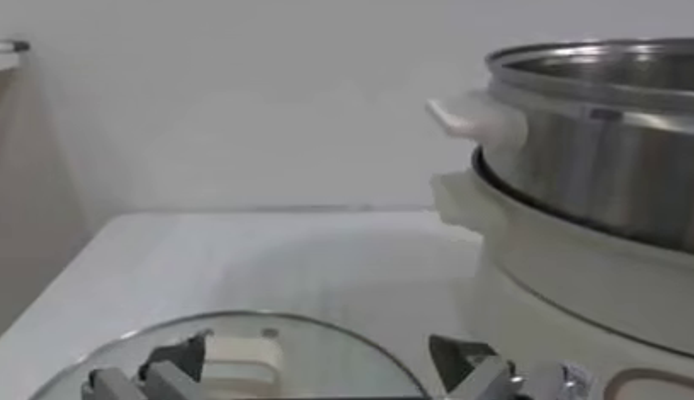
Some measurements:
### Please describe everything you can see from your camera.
A pale electric cooker with a stainless steel pot section on top stands at the right, with light-coloured handles sticking out. A clear round lid with a cream handle lies in front of me, between the tips of my gripper. Behind them is a plain, light wall.

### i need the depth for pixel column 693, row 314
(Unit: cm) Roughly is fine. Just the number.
29

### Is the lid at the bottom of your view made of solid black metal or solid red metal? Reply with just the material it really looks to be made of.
Glass

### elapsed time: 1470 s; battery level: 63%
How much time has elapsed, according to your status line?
1470 seconds

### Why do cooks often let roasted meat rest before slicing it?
Resting helps the meat hold on to its juices when it is cut.

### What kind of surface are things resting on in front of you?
They are on a plain white tabletop against a light wall.

